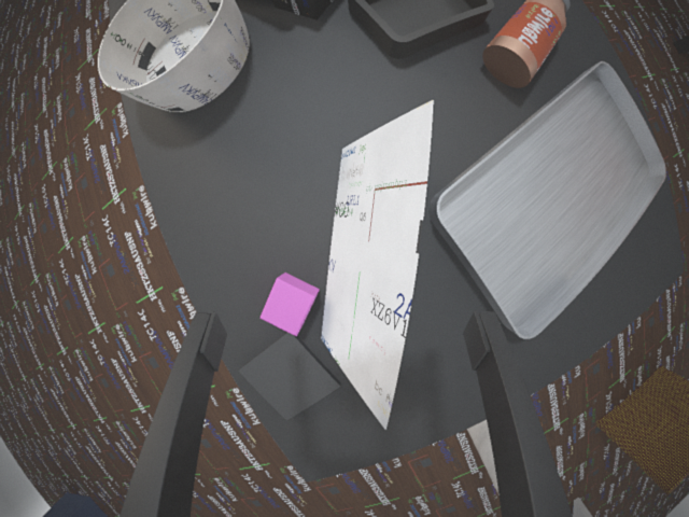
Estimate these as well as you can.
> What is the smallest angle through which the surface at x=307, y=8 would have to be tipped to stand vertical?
0 deg
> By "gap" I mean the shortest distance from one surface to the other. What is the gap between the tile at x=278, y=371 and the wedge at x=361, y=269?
1.4 centimetres
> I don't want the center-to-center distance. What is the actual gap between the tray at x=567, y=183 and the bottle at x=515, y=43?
2.3 centimetres
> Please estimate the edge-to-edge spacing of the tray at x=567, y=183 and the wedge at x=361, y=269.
2.6 centimetres
